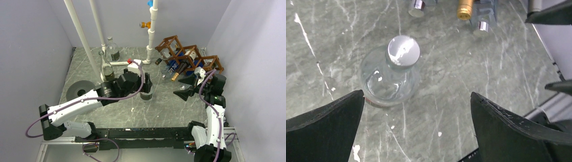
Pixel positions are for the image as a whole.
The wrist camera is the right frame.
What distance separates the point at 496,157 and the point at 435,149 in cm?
34.5

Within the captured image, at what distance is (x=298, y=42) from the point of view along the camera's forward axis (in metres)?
0.372

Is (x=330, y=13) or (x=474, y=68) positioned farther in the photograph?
(x=474, y=68)

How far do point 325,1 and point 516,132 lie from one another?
0.461 meters

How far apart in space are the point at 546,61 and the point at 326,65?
23.69 inches

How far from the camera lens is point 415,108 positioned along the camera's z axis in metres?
0.426

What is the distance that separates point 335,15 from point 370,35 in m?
0.085

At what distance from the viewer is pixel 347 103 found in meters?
0.116

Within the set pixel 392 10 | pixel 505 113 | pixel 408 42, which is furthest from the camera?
pixel 392 10

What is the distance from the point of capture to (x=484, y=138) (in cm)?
11.7

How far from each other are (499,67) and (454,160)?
0.267 metres

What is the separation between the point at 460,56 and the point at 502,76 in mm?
131

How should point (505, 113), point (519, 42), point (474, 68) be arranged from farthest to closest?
point (519, 42) > point (474, 68) > point (505, 113)

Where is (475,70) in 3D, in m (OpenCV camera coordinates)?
(0.120, -0.026, 0.495)

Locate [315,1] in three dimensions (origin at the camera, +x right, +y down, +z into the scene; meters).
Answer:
(-0.244, -0.171, 0.397)

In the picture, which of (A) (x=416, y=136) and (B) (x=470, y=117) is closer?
(A) (x=416, y=136)

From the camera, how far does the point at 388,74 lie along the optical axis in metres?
0.235

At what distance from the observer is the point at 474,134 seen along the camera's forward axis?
46.0 cm

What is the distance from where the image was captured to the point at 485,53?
516 millimetres

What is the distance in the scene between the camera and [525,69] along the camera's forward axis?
0.552 meters

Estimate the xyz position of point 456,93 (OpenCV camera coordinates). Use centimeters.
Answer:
(6.7, 2.9, 46.6)

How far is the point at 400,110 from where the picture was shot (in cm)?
41.4

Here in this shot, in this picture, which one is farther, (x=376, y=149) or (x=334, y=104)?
(x=376, y=149)
